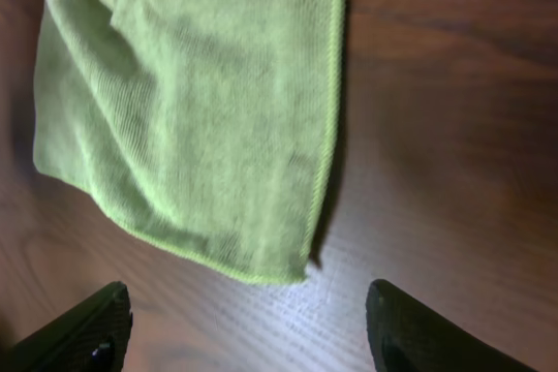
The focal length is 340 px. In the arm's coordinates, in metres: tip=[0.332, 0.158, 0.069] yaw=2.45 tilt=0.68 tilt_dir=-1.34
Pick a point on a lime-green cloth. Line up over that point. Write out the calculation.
Lime-green cloth: pixel (188, 84)
Spot straight below the gripper: (335, 251)
Gap right in the picture ~ -0.094 m
Gap up in the picture ~ 0.093 m
Picture right, in the arm's axes = (cos(yaw), sin(yaw)) = (cos(2.45), sin(2.45)) = (-0.770, 0.638)
Picture up, in the arm's axes = (-sin(yaw), cos(yaw)) = (-0.638, -0.770)
Move = gap right * picture right + gap up * picture up = -0.094 * (-0.770, 0.638) + 0.093 * (-0.638, -0.770) = (0.013, -0.132) m
Target = tip + move = (0.332, 0.158) + (0.013, -0.132) = (0.345, 0.026) m
Length of the move = sqrt(0.013**2 + (-0.132)**2) = 0.133 m
Lined up already (within 0.02 m)? 0.133 >= 0.02, so no
